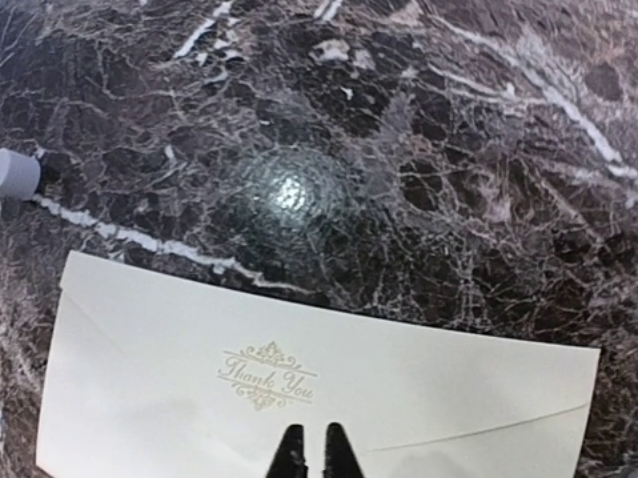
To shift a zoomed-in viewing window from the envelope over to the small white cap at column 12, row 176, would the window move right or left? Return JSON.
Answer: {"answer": "left"}
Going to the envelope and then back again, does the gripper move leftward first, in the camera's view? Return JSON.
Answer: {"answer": "yes"}
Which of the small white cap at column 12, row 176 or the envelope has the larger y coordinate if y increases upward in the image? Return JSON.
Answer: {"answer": "the small white cap"}
